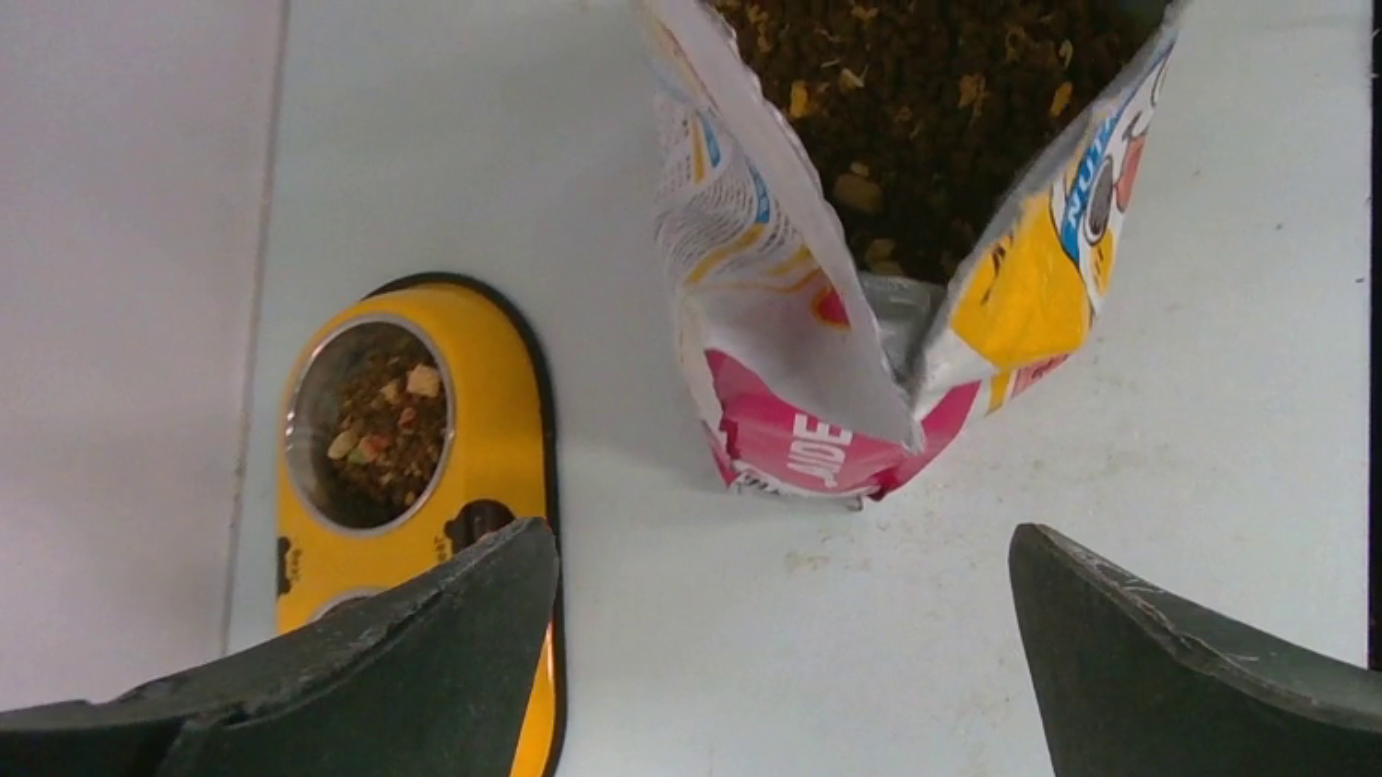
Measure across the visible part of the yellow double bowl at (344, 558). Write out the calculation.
Actual size ≈ 18.4 cm
Edges: (278, 481), (546, 381)
Size in the image = √((546 − 278)² + (481 − 381)²) = 286 px
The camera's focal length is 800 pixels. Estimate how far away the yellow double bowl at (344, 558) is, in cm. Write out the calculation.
Depth = focal length × actual size ÷ size in the image = 800 × 18.4 ÷ 286 = 51.5 cm
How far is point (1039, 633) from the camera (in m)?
0.132
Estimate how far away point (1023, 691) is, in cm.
38.9
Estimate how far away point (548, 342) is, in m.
0.499
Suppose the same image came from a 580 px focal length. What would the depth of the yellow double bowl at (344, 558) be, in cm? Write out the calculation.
Depth = focal length × actual size ÷ size in the image = 580 × 18.4 ÷ 286 = 37.3 cm
